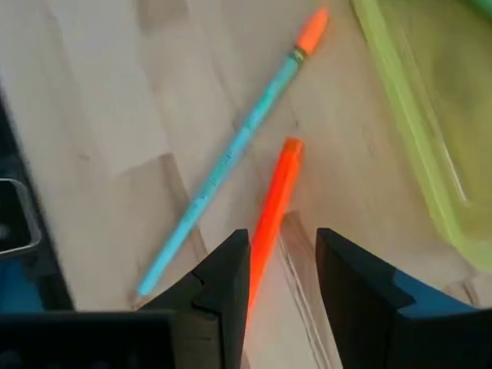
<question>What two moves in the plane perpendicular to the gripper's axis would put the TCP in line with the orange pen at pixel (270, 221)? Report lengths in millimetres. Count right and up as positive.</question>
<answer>(-3, -24)</answer>
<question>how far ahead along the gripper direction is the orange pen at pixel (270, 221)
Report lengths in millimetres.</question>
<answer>62</answer>
